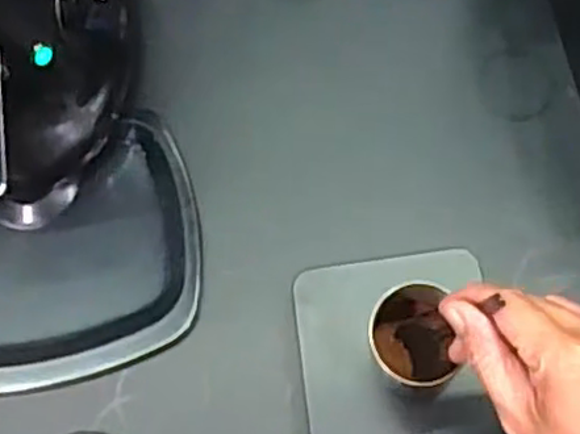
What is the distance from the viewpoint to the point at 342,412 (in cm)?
53.0

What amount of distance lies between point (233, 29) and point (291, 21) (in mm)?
47

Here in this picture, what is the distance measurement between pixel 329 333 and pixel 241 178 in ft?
0.470

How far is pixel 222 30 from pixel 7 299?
26.6 cm

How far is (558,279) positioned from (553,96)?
0.141 metres

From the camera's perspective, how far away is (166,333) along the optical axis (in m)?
0.588

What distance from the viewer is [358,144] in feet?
2.043

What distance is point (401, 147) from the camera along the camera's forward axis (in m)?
0.618

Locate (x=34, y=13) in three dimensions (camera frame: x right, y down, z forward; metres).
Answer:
(-0.175, -0.140, 0.564)

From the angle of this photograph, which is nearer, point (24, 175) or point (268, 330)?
point (268, 330)

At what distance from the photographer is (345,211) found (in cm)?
60.9

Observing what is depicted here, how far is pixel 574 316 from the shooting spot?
391mm

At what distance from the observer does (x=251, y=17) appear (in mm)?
665

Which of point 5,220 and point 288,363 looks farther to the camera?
point 5,220

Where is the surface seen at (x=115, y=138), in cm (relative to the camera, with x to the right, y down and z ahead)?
(-13.2, -5.9, 62.3)

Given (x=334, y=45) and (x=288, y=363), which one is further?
(x=334, y=45)

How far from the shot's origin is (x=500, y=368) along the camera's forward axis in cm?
39.3

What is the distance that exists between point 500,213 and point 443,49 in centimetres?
14.1

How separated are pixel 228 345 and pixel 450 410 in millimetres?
161

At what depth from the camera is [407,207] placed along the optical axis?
606 millimetres

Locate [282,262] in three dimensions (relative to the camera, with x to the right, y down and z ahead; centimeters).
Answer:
(-0.6, 3.3, 60.0)
